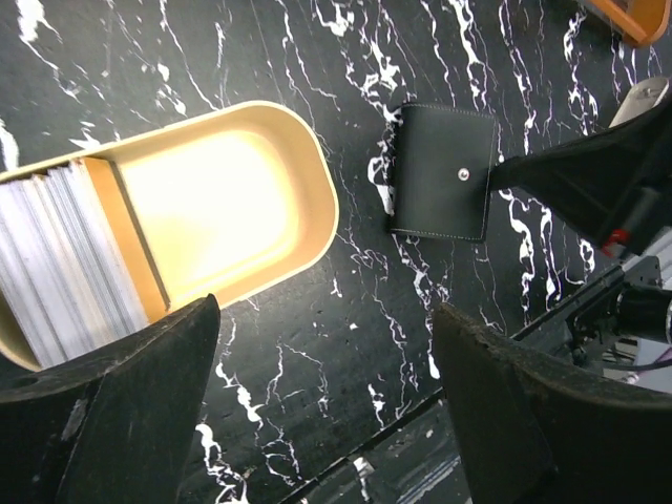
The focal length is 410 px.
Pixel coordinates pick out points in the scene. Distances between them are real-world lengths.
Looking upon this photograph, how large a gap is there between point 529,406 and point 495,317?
13.91 inches

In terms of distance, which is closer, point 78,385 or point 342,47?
point 78,385

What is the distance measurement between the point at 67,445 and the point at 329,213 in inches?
8.35

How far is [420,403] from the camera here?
0.369 m

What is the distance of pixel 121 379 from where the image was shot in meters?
0.080

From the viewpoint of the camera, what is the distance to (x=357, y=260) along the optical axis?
0.321 meters

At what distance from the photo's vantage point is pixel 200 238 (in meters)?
0.259

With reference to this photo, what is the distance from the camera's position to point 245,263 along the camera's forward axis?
0.899 feet

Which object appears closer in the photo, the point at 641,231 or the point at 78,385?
the point at 78,385

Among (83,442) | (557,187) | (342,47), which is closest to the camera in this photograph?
(83,442)

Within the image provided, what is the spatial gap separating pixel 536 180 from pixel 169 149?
0.237 metres

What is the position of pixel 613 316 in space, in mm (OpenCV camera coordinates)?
(345, 75, 492)

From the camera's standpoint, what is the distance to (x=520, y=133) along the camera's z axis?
405mm

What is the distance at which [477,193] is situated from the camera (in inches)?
12.89

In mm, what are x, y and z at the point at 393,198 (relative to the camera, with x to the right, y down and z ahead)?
(52, -45, 331)

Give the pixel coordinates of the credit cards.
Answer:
(64, 263)

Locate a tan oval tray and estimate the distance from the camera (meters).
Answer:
(314, 188), 0.272 meters

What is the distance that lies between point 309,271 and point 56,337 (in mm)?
163

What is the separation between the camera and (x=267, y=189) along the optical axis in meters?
0.278
